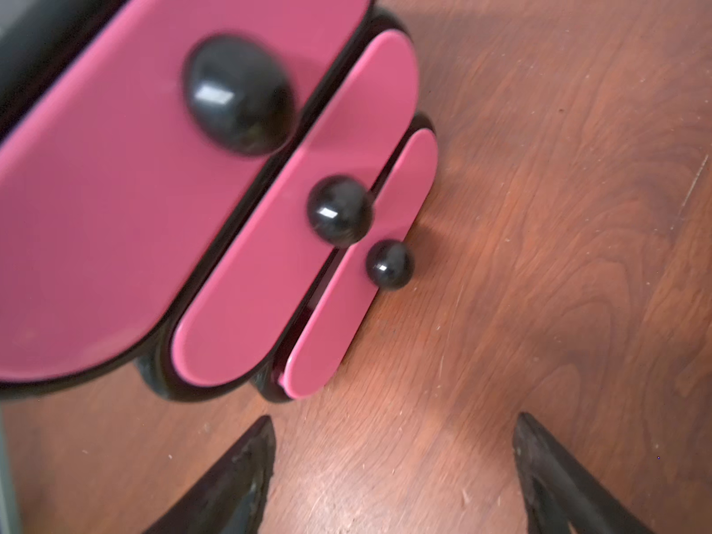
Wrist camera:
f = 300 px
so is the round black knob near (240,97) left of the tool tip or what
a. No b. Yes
b
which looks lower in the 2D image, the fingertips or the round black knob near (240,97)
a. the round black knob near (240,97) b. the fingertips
b
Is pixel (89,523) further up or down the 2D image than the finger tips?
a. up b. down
b
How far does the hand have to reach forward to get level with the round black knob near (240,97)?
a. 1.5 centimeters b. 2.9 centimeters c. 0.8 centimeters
b
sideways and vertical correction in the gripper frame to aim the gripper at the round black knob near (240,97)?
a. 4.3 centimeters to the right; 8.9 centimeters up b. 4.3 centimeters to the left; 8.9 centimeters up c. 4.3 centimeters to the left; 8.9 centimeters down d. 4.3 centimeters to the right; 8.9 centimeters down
b
